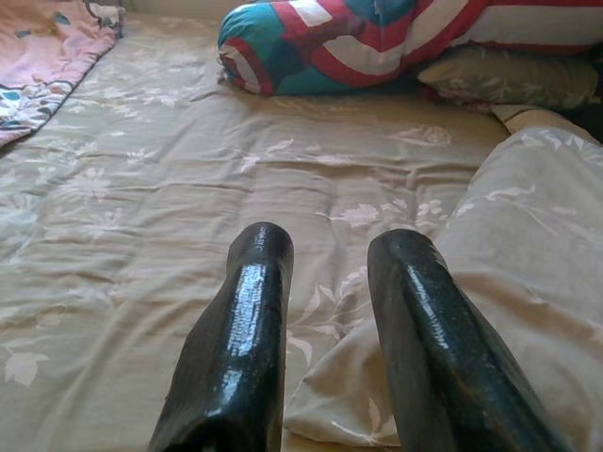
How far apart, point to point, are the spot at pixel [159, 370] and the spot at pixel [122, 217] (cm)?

25 cm.

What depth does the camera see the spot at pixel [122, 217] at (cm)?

53 cm.

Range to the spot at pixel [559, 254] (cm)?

40 cm.

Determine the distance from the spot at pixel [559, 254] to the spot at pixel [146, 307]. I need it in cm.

45 cm.

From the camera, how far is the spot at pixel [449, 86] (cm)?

83 cm.

